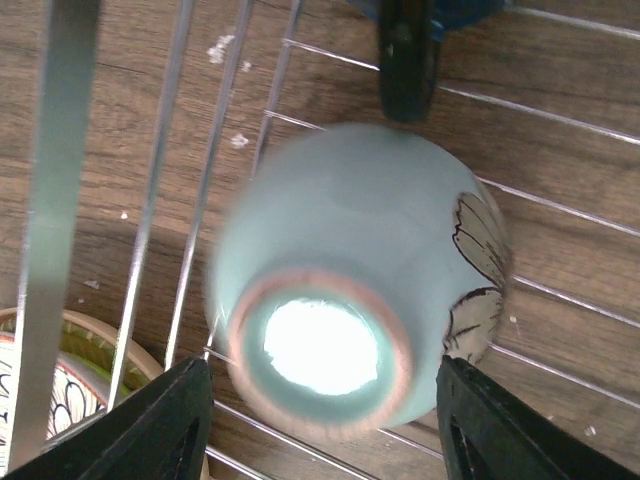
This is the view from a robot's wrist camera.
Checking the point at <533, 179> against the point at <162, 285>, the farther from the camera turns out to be the point at <162, 285>.
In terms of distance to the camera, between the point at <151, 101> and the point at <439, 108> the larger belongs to the point at <151, 101>.
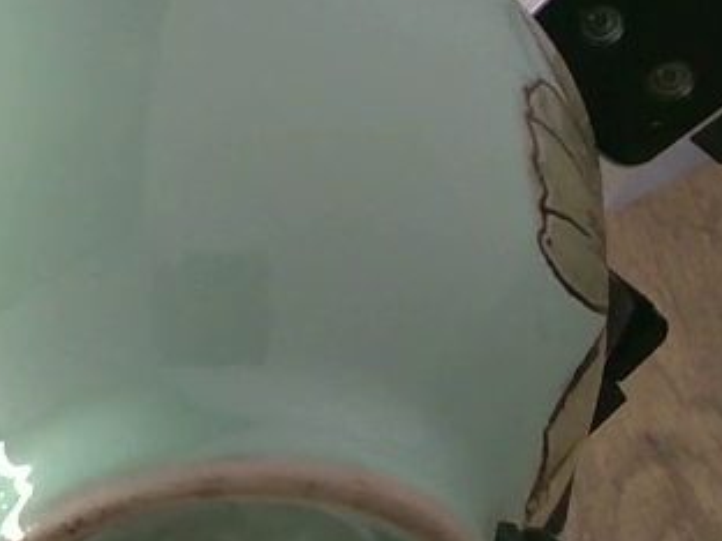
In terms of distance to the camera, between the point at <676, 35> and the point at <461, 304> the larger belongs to the point at <676, 35>.
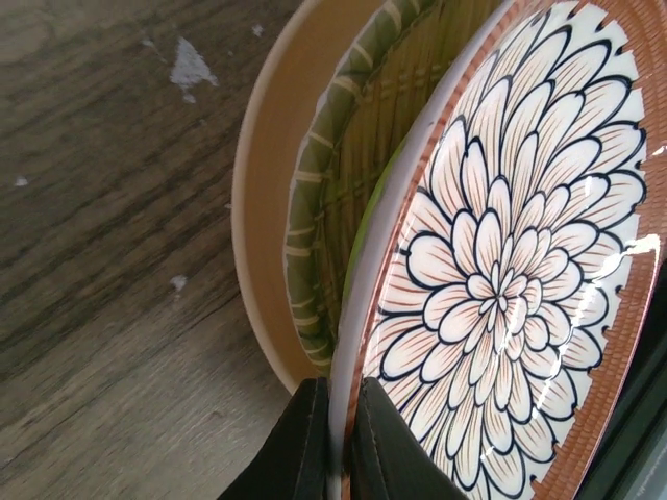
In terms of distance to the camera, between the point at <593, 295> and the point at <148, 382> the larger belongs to the point at <593, 295>.
